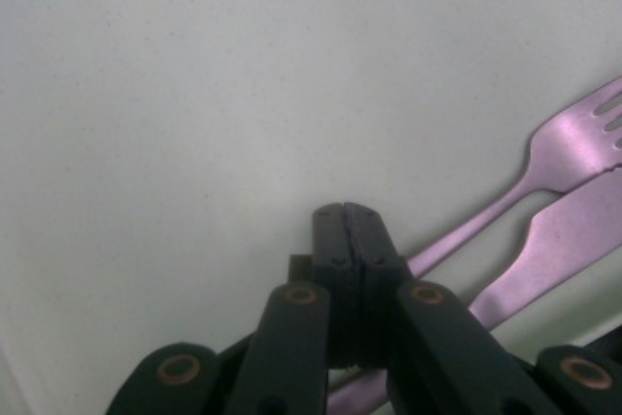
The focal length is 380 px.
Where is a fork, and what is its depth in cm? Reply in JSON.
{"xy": [577, 147], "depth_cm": 11.5}
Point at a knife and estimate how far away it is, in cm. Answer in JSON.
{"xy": [617, 204], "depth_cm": 11.2}
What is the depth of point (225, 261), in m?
0.114
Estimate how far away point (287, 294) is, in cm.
7.0
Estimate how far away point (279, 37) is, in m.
0.115
